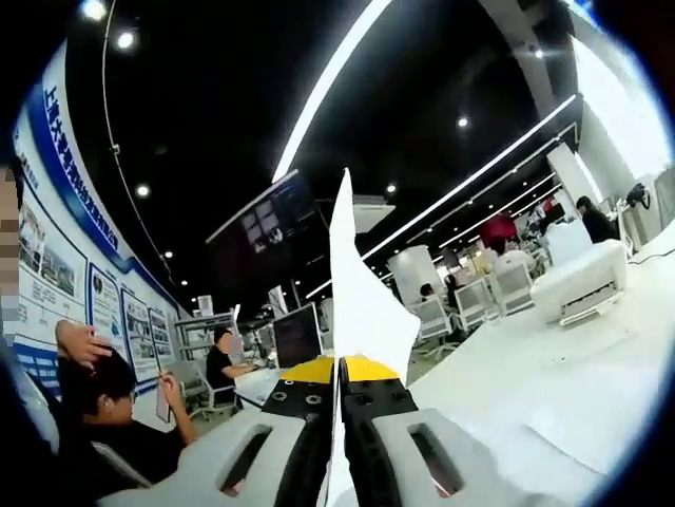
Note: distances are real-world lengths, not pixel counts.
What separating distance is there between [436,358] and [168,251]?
15.098ft

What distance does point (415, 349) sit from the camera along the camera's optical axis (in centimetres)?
346.5

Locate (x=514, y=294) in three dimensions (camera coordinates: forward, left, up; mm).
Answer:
(1873, -1950, -415)

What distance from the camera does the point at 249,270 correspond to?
85.9 cm

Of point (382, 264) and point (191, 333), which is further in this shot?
point (382, 264)

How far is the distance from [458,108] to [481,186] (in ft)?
8.97

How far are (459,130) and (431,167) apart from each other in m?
0.82

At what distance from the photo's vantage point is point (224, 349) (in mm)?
2049

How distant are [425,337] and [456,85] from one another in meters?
3.29

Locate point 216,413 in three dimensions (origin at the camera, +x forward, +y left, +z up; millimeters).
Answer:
(2344, 1827, -2356)

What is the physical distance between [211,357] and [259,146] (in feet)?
7.57

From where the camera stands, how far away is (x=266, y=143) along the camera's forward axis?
2053 mm

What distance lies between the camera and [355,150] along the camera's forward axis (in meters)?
2.53

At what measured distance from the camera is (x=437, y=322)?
2740 millimetres

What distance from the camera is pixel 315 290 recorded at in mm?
5473

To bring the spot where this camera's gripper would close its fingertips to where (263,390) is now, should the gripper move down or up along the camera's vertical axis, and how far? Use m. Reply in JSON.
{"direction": "down", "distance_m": 0.411}

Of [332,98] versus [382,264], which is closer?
[332,98]

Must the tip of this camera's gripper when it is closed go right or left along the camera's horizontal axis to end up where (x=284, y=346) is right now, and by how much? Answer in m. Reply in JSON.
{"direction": "left", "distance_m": 0.231}

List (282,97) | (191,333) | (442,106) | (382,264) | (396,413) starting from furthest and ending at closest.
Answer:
(382,264), (191,333), (442,106), (282,97), (396,413)

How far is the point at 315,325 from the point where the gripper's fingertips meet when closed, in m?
0.60

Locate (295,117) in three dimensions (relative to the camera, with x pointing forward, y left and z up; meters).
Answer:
(1.522, 0.343, 1.121)

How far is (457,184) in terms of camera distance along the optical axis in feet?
11.92

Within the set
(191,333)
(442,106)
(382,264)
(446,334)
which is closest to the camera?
(442,106)

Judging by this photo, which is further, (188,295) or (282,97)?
(188,295)

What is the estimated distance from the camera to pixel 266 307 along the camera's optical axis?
4.96m

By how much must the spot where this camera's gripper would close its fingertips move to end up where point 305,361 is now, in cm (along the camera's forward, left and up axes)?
(58.9, 12.8, -31.5)

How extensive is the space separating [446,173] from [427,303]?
226.2cm
